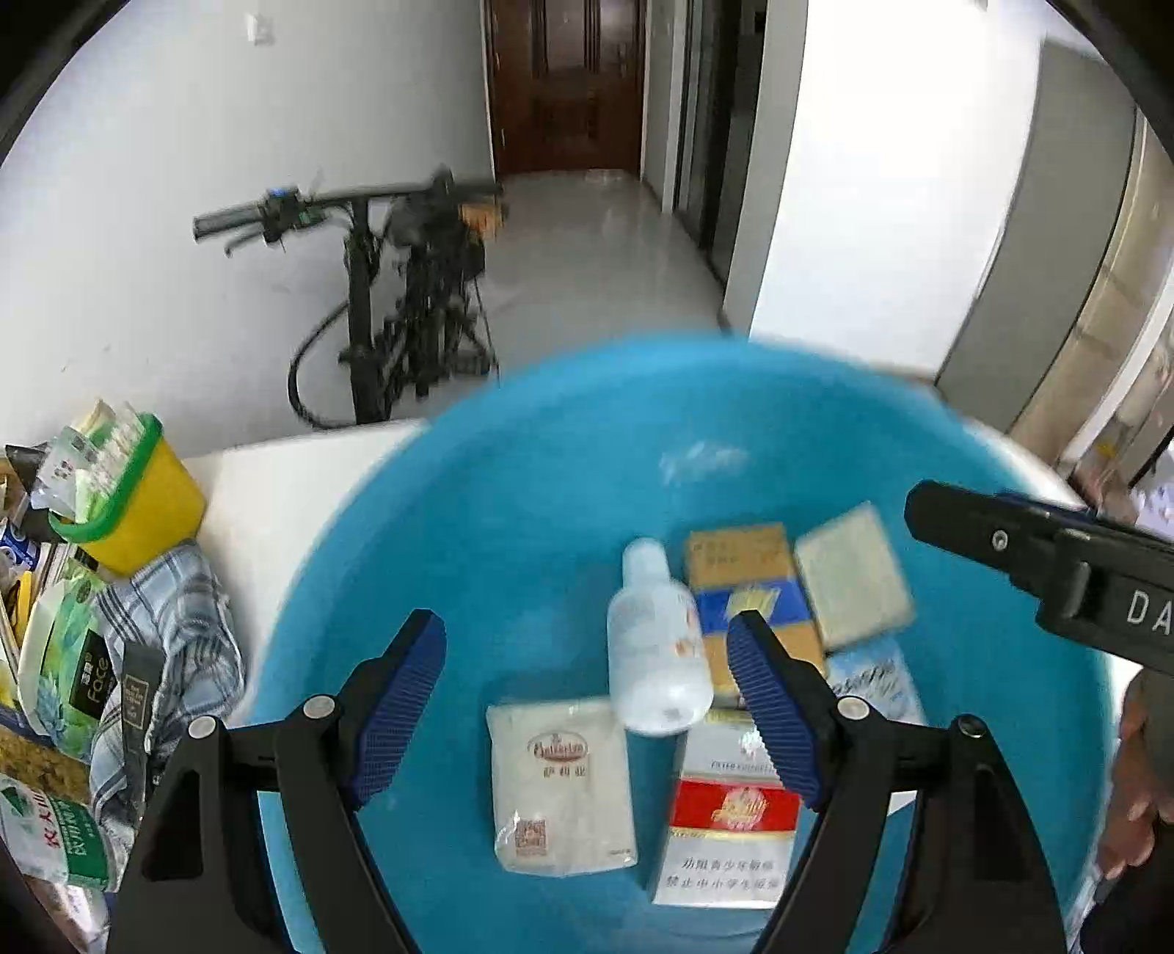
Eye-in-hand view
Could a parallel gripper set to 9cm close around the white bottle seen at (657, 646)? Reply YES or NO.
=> YES
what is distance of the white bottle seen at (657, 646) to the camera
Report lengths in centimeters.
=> 16.9
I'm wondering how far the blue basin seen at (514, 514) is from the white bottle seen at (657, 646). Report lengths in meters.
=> 0.078
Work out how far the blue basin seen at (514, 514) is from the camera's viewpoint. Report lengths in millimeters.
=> 182
